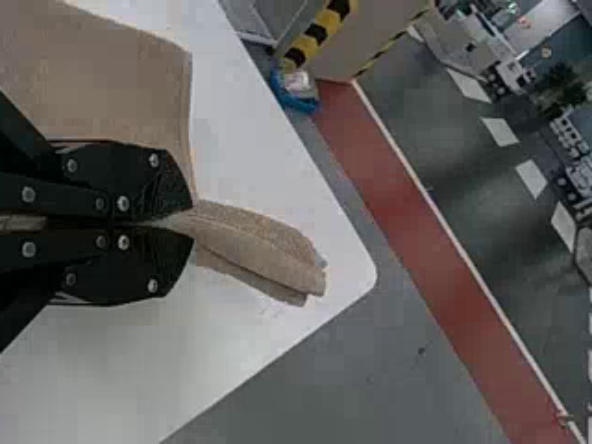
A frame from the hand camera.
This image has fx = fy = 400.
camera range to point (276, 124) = 57.4 cm
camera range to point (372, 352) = 170.1 cm
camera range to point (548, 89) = 1077.8 cm
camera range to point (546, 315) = 337.9 cm
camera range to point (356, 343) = 166.1 cm
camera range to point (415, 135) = 354.4 cm
